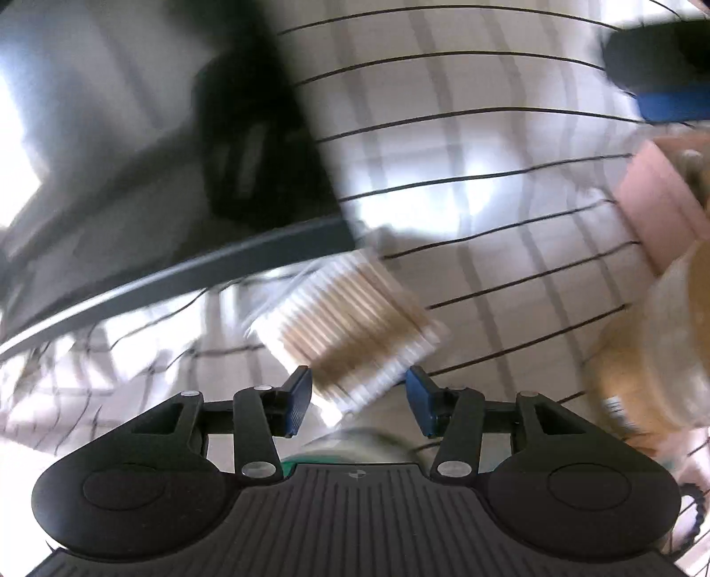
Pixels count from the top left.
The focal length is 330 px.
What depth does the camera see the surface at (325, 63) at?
In this image, the depth of the surface at (325, 63) is roughly 15.8 cm.
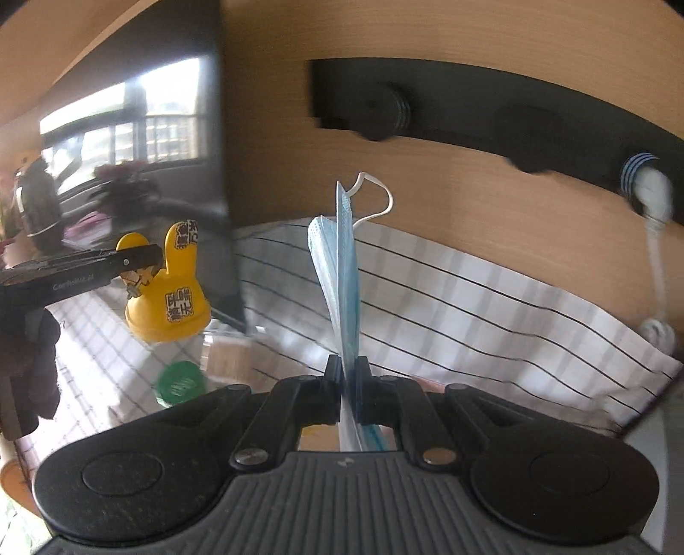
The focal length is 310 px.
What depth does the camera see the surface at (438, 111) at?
In this image, the depth of the surface at (438, 111) is roughly 26.0 cm.
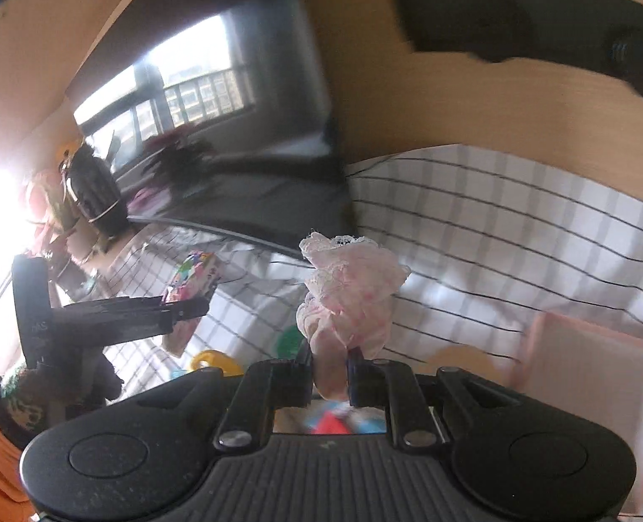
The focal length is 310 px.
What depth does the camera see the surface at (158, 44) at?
In this image, the depth of the surface at (158, 44) is roughly 27.2 cm.
